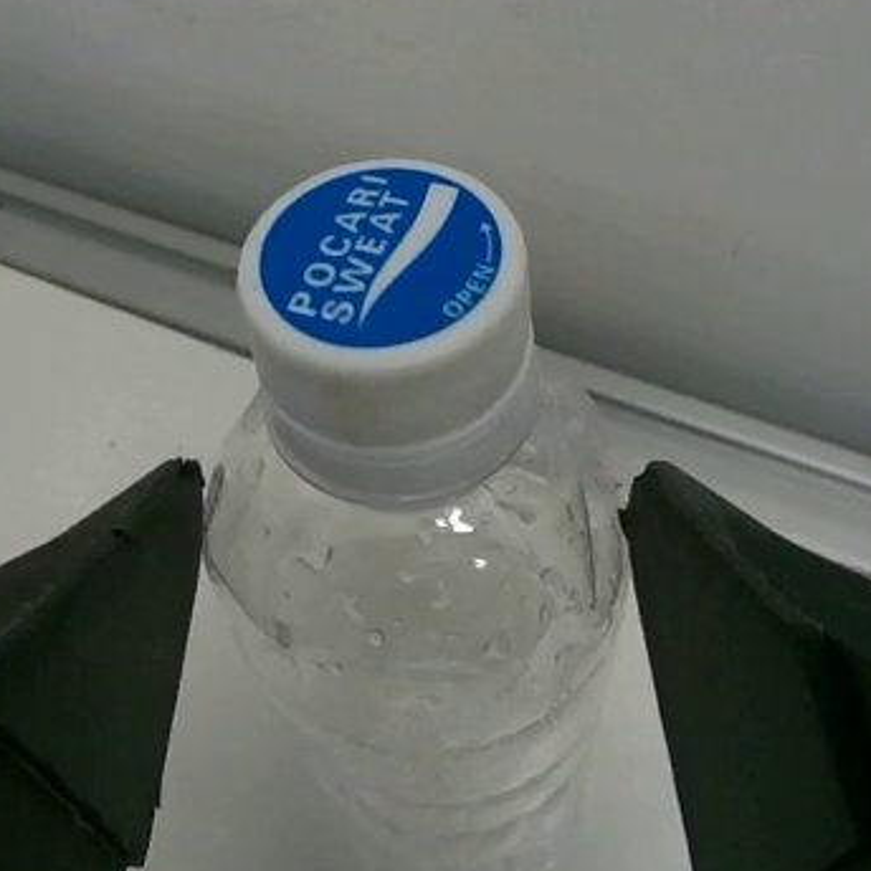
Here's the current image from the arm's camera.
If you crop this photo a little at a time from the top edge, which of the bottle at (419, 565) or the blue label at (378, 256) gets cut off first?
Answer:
the blue label
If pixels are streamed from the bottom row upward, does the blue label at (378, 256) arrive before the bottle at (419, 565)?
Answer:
no
